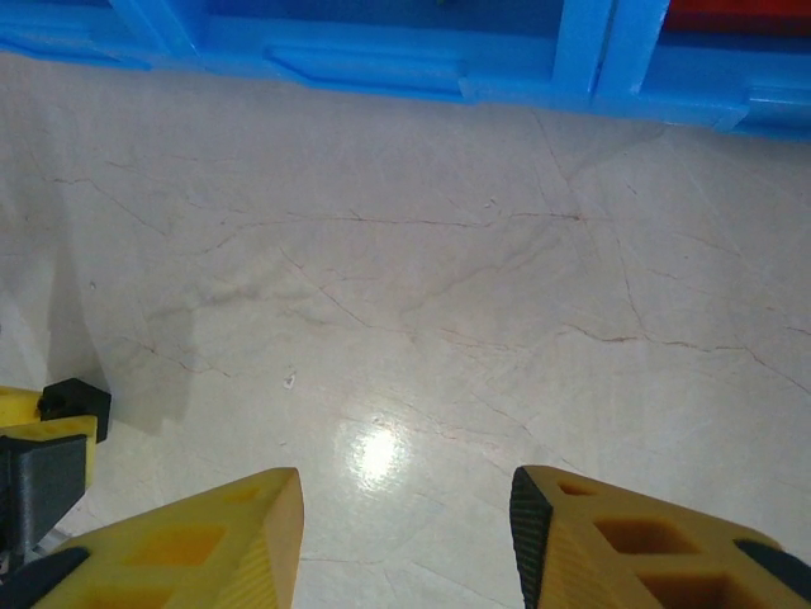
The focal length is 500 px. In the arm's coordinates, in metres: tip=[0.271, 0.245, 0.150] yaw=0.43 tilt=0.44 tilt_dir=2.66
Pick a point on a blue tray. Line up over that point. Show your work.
Blue tray: at (380, 65)
Spot straight below the gripper: (492, 350)
Error right in the image ≈ -0.032 m
Error up in the image ≈ 0.108 m
Image right, in the arm's axes = (cos(yaw), sin(yaw)) = (cos(0.43), sin(0.43)) = (0.909, 0.417)
Image up, in the arm's axes = (-sin(yaw), cos(yaw)) = (-0.417, 0.909)
Move = error right × image right + error up × image up = -0.032 × (0.909, 0.417) + 0.108 × (-0.417, 0.909) = (-0.074, 0.085) m
Goal = tip + move = (0.271, 0.245) + (-0.074, 0.085) = (0.197, 0.330) m
Length of the move = √((-0.074)² + 0.085²) = 0.113 m
Already lined up (within 0.02 m)? 0.113 ≥ 0.02, so no
